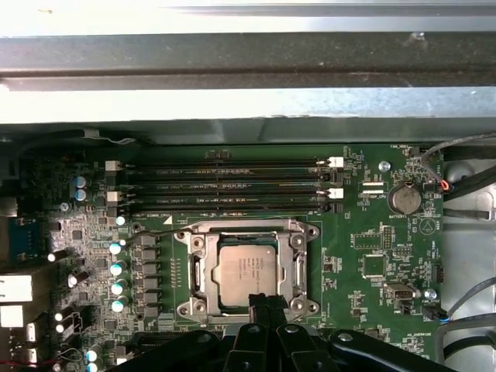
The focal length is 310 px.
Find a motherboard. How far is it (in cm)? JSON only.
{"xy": [231, 238], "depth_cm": 21.6}
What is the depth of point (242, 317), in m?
0.215
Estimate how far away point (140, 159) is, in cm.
21.6
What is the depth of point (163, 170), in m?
0.216
